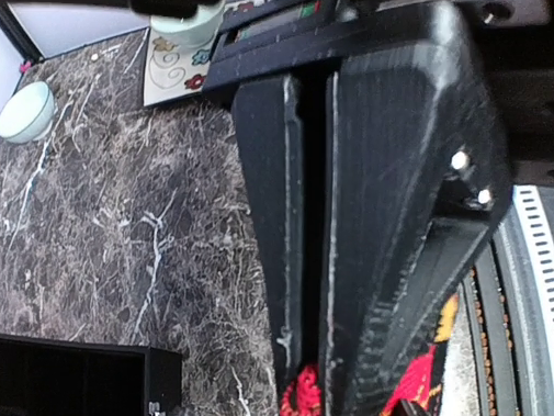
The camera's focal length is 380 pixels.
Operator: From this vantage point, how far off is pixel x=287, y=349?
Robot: 7.6 cm
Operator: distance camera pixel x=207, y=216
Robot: 42.6 cm
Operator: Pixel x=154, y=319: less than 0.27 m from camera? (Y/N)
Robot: N
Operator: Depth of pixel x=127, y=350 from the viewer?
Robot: 29.6 cm
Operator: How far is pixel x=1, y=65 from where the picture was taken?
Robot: 60.7 cm
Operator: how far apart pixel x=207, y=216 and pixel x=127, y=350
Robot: 18.0 cm
